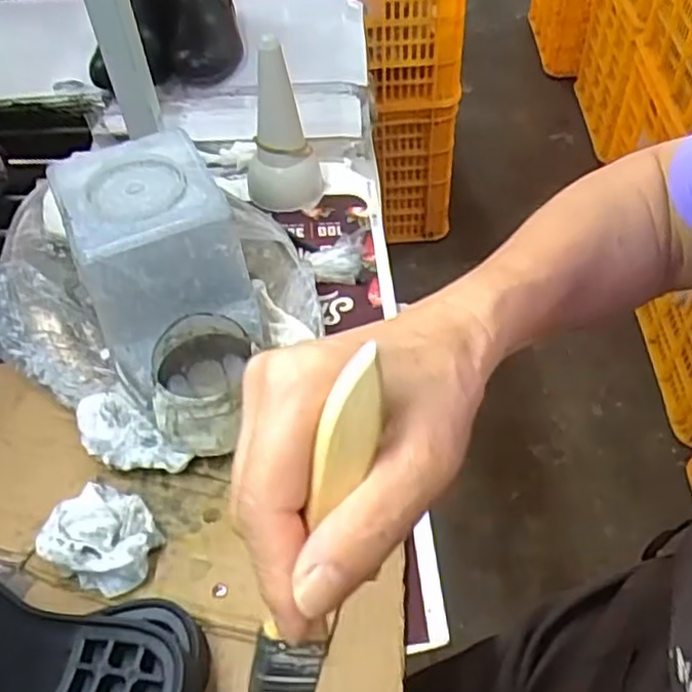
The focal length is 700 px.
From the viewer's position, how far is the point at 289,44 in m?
0.790

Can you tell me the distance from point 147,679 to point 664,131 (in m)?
1.445

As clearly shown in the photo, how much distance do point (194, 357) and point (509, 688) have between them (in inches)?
11.62

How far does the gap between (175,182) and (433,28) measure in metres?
1.018

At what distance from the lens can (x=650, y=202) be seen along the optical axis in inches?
13.53

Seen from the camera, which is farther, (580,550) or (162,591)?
(580,550)

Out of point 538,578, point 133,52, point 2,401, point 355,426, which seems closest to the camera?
point 355,426

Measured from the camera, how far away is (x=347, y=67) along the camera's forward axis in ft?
2.524

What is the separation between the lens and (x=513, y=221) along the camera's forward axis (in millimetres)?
1960

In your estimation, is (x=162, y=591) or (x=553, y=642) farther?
(x=553, y=642)

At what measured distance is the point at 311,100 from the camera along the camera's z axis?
2.478 ft

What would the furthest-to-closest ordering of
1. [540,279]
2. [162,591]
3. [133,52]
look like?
[133,52] > [162,591] > [540,279]

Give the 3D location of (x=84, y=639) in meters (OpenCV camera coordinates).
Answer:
(-0.131, 0.147, 0.352)

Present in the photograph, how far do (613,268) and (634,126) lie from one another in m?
1.466

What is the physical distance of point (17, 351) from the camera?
0.504 m

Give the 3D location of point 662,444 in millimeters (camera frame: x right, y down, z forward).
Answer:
(661, 205, 1454)

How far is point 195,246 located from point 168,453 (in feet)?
0.435

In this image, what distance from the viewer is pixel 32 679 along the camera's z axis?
0.342m

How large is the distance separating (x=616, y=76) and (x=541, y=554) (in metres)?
1.188

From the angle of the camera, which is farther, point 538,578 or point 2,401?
point 538,578

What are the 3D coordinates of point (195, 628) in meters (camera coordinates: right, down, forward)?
(-0.081, 0.153, 0.378)

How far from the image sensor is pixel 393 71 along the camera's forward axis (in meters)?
1.366

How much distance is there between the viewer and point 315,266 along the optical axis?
56.4 cm
